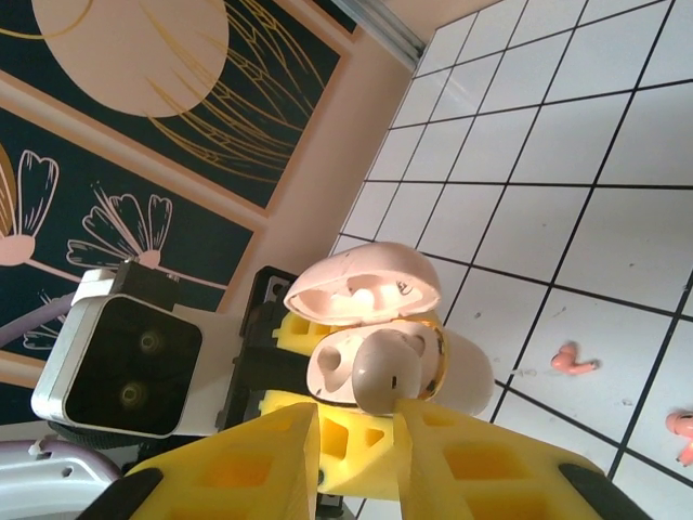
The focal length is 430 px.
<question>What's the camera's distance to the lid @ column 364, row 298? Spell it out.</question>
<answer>twelve centimetres</answer>
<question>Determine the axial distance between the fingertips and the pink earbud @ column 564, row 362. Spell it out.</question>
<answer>twenty centimetres</answer>
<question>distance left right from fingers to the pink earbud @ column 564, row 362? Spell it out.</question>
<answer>seventeen centimetres right</answer>
